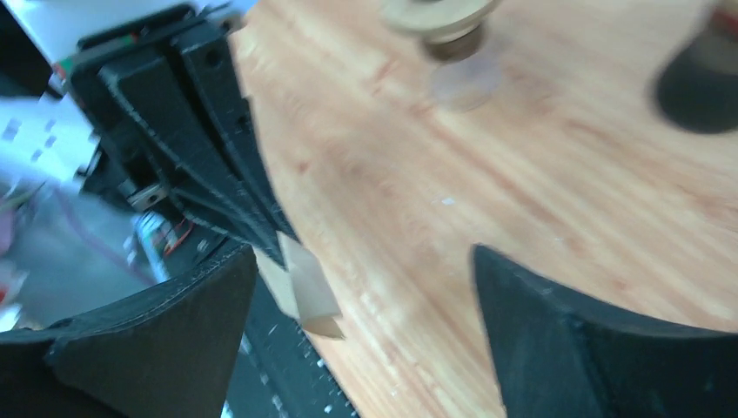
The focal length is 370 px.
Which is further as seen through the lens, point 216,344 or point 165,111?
point 165,111

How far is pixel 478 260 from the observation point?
14.6 centimetres

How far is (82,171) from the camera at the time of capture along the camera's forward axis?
0.39 meters

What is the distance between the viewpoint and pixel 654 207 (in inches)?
13.26

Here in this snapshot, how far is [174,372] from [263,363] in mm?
358

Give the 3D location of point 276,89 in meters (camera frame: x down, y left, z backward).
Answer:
(-0.177, 0.134, -0.562)

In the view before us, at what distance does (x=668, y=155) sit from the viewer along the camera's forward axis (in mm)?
347

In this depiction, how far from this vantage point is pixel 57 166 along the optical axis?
37.6 centimetres

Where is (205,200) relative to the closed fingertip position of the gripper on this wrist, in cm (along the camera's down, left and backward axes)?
(-2.1, 7.8, -4.6)

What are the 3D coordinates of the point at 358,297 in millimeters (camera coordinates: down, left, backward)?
(98, 7, -405)

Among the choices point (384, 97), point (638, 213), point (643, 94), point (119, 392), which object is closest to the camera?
point (119, 392)

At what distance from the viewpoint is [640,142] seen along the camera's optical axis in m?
0.36

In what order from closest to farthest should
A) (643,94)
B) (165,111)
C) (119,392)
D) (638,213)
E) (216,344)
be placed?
(119,392) < (216,344) < (165,111) < (638,213) < (643,94)

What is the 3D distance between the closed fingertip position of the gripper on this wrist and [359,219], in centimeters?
28.8

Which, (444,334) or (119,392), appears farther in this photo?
(444,334)

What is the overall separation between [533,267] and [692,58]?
0.22 metres

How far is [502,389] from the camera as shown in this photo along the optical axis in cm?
11.9

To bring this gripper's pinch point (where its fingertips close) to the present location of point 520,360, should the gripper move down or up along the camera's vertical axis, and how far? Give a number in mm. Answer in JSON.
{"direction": "down", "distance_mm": 25}

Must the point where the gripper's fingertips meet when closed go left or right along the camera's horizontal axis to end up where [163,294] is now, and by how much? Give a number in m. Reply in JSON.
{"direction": "left", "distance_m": 0.044}

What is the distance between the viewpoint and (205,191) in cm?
19.7

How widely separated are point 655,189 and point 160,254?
0.59 m

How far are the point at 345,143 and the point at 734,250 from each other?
394mm

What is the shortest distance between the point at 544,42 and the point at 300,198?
0.35 meters

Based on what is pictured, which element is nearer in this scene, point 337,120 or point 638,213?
point 638,213

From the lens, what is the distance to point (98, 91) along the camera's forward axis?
0.14 m

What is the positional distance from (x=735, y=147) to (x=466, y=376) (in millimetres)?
317

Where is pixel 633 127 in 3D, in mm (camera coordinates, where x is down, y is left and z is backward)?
(-79, -266, -367)
